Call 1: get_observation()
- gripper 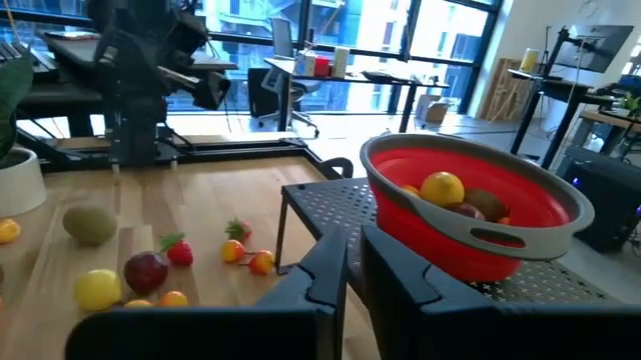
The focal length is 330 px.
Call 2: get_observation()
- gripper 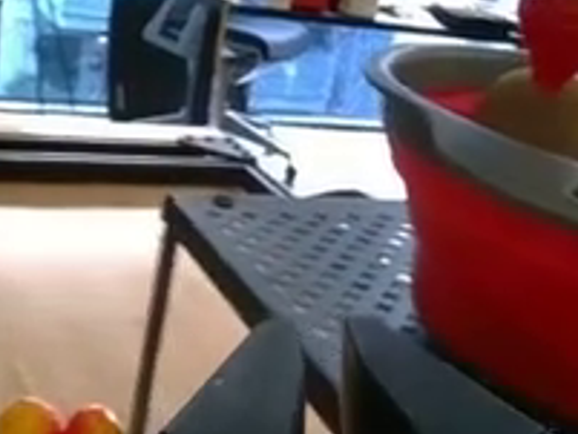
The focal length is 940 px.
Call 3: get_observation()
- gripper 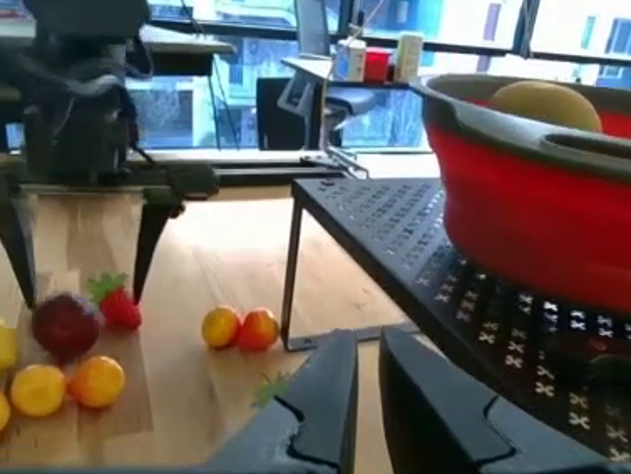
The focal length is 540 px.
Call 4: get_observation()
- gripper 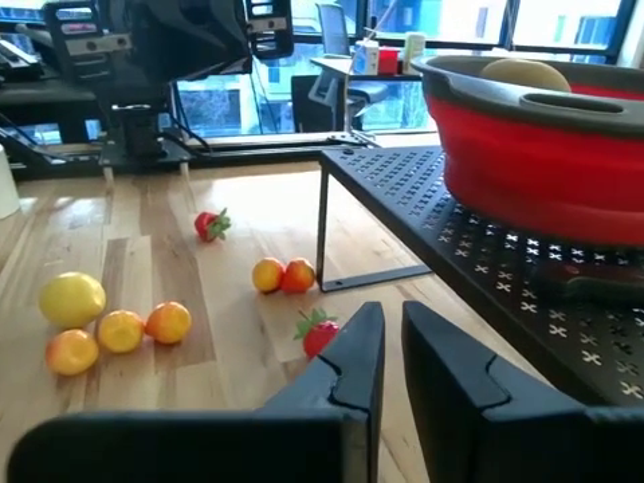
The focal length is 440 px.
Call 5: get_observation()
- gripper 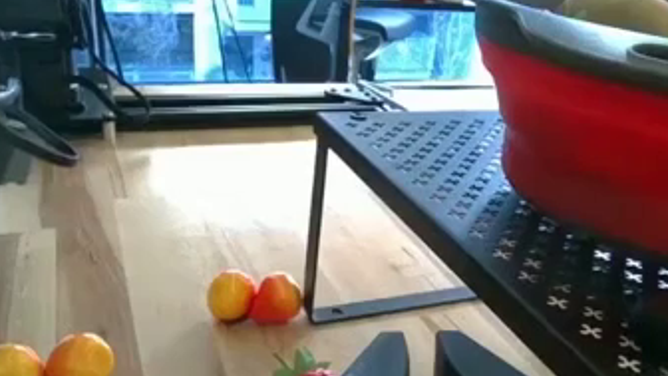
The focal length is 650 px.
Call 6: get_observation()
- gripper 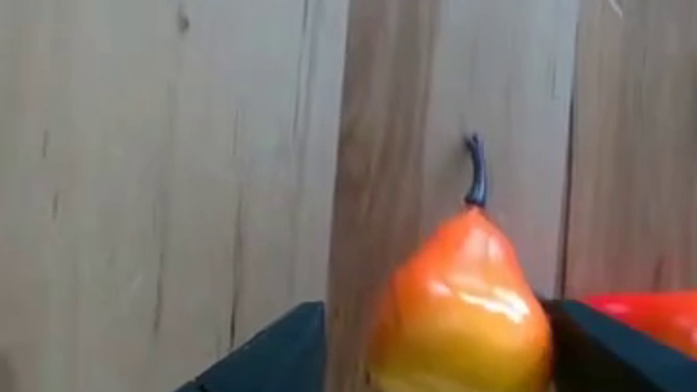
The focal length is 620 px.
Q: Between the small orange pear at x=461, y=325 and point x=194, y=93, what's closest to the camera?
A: Going with the small orange pear at x=461, y=325.
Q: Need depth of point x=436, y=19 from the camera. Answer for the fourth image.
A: Estimated at 358 centimeters.
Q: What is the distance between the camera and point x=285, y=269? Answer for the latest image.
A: Roughly 12 centimeters.
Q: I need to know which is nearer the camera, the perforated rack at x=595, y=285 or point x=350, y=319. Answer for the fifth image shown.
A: It looks like the perforated rack at x=595, y=285 is nearer.
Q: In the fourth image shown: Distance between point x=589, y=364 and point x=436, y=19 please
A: approx 403 centimeters
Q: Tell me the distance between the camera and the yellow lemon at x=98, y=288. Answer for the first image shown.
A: Maybe 34 centimeters.
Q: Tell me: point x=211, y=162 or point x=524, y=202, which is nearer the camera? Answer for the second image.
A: Point x=524, y=202 is nearer the lens.
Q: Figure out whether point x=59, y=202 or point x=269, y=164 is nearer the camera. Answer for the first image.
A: Going with point x=59, y=202.
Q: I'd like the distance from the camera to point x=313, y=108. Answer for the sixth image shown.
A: Close to 12 centimeters.
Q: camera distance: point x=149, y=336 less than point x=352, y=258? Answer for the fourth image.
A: yes
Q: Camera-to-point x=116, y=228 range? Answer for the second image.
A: About 70 centimeters.
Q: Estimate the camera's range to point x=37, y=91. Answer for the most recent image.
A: I'd estimate 12 centimeters.
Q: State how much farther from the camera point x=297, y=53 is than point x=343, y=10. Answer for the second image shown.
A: Estimated 79 centimeters.
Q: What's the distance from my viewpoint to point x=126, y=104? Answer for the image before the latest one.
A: Close to 75 centimeters.
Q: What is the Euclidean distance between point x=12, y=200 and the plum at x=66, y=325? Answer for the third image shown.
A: It comes to 9 centimeters.
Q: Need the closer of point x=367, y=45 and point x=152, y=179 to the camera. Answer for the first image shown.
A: Closer: point x=152, y=179
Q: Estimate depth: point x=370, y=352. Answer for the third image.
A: Roughly 43 centimeters.
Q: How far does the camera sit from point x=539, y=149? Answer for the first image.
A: Its depth is about 391 centimeters.
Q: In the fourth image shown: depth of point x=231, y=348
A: Approximately 35 centimeters.
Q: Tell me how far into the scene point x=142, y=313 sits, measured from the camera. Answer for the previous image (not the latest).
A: Roughly 41 centimeters from the viewpoint.
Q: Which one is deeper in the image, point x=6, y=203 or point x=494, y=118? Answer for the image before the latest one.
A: Point x=6, y=203 is more distant.
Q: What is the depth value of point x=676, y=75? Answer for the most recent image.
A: Around 12 centimeters.
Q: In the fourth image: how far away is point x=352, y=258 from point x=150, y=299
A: Roughly 20 centimeters.
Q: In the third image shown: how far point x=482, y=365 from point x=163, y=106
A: 344 centimeters or so.
